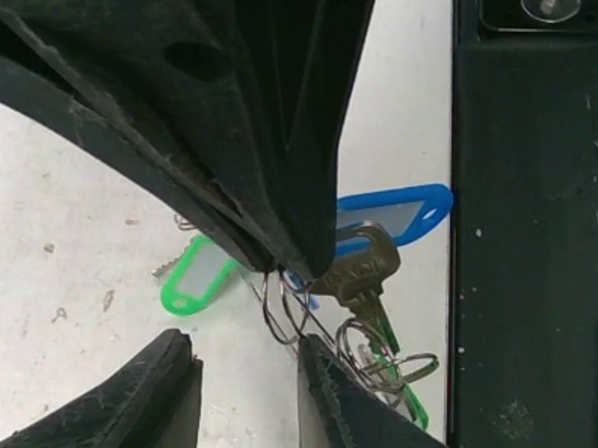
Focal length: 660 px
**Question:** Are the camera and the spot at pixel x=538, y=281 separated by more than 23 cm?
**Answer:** yes

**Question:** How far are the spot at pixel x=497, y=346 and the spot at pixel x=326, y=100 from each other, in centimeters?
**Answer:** 19.0

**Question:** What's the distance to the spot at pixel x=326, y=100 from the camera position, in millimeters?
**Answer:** 124

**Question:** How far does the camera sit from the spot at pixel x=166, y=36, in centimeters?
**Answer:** 7.3

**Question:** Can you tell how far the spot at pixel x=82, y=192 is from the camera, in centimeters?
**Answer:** 33.4

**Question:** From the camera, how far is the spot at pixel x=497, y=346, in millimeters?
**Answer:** 280

